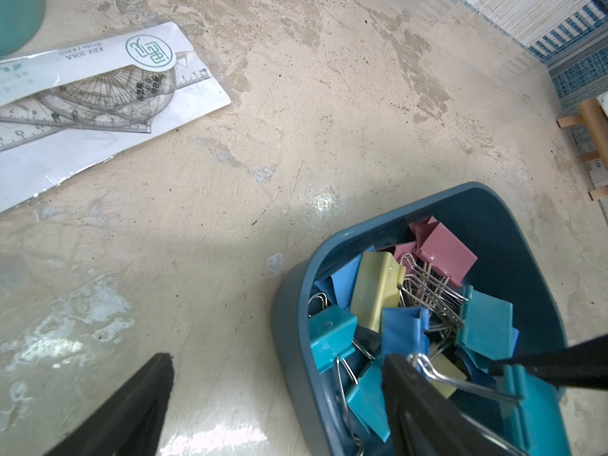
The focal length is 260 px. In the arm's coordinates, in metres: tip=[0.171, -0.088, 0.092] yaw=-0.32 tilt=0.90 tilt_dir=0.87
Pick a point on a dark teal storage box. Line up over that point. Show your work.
Dark teal storage box: pixel (506, 274)
Spot straight below the gripper: (232, 348)
Error right in the image: about 0.237 m
Error up in the image: about 0.052 m
Image right, in the arm's axes = (cos(yaw), sin(yaw)) = (cos(-0.32), sin(-0.32)) = (0.949, -0.315)
Image up, in the arm's axes = (-sin(yaw), cos(yaw)) = (0.315, 0.949)
Move = error right * image right + error up * image up = 0.237 * (0.949, -0.315) + 0.052 * (0.315, 0.949) = (0.241, -0.025) m
Target = tip + move = (0.171, -0.088) + (0.241, -0.025) = (0.412, -0.113) m
Length of the move = sqrt(0.241^2 + (-0.025)^2) = 0.242 m
Lined up before moving (within 0.02 m)? 0.242 >= 0.02, so no
